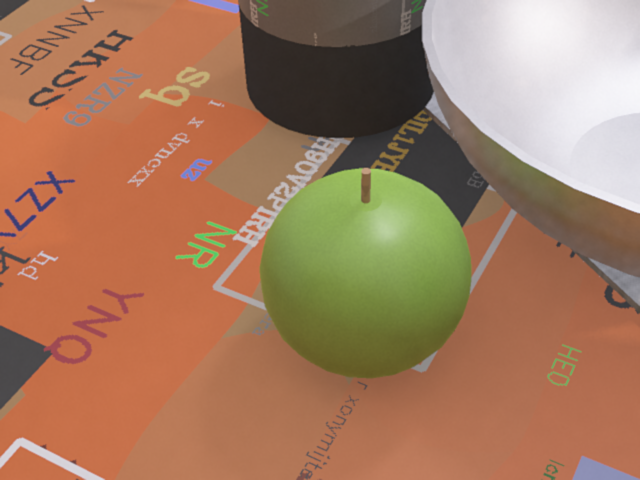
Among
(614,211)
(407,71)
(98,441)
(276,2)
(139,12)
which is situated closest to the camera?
(614,211)

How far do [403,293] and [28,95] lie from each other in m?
0.212

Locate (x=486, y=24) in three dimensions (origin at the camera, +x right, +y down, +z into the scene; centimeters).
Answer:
(6.0, -7.8, 34.3)

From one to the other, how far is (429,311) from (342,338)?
24 mm

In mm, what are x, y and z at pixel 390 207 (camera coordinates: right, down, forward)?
(19, -9, 250)

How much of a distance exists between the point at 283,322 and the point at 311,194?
3.6 cm

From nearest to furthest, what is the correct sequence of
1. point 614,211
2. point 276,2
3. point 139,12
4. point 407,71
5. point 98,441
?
point 614,211 → point 98,441 → point 276,2 → point 407,71 → point 139,12

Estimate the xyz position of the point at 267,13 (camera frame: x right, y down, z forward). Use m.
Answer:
(-0.018, -0.078, 0.329)

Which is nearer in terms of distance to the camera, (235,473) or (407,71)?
(235,473)

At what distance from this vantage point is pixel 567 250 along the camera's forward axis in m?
0.314

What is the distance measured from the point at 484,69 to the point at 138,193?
13.1cm

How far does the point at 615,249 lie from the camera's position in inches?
9.91

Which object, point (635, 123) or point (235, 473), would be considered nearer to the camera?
point (235, 473)

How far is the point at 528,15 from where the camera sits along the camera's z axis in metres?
0.355

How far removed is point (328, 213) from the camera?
251 millimetres

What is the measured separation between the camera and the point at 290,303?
25.1 cm

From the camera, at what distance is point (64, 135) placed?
36.6 centimetres

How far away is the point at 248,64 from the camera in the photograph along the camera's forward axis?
360 millimetres

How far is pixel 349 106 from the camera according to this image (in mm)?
345

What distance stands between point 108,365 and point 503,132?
6.13 inches

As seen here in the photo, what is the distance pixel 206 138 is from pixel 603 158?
0.146 meters

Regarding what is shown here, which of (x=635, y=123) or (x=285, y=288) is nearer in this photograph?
(x=285, y=288)

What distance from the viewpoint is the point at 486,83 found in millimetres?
337
